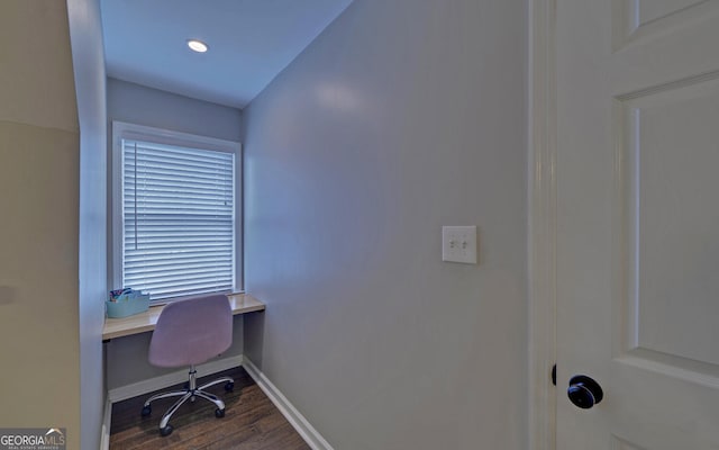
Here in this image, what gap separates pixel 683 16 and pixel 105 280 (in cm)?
310

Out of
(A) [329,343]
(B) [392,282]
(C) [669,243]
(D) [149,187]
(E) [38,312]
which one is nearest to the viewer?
(C) [669,243]

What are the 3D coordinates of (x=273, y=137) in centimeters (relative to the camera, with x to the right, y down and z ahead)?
(-71, -72, 232)

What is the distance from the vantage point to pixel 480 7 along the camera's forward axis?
3.06 ft

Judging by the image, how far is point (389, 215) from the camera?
1.28 metres

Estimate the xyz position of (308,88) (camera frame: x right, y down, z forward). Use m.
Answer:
(-0.34, -0.91, 1.87)

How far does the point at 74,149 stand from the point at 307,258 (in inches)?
49.7

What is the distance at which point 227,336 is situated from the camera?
2193 mm

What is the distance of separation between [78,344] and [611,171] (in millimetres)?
1477

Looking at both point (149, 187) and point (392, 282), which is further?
point (149, 187)

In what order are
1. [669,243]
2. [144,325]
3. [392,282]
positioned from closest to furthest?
[669,243] → [392,282] → [144,325]

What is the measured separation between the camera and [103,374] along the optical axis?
6.70 ft

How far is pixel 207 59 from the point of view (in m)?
2.01

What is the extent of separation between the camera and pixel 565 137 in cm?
75

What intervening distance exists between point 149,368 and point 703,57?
3.44 metres

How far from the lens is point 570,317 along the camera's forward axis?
0.74 m

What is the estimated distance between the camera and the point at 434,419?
1084 millimetres

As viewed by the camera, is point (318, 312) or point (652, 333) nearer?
point (652, 333)

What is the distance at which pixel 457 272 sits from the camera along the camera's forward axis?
39.7 inches

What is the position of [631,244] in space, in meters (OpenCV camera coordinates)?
(0.63, 0.05, 0.65)

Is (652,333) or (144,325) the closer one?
(652,333)

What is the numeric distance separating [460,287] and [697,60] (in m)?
0.78

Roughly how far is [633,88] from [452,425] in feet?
3.77
